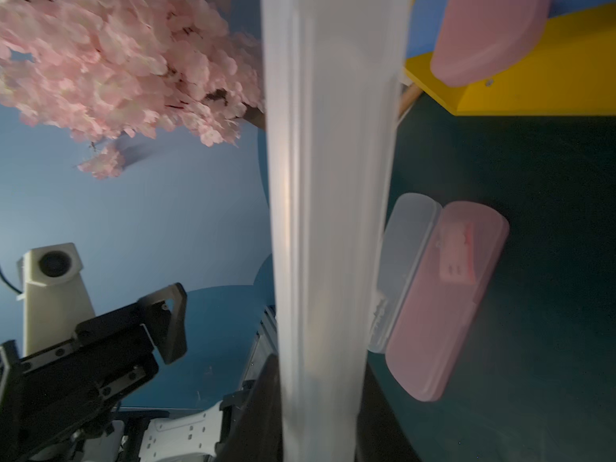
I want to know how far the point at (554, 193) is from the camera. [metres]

0.264m.

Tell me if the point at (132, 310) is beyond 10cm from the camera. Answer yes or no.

Yes.

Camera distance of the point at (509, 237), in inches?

11.3in.

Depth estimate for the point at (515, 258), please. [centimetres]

27.8cm.

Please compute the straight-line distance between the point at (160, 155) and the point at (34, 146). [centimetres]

21.4cm.

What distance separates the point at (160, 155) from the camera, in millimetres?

569mm.

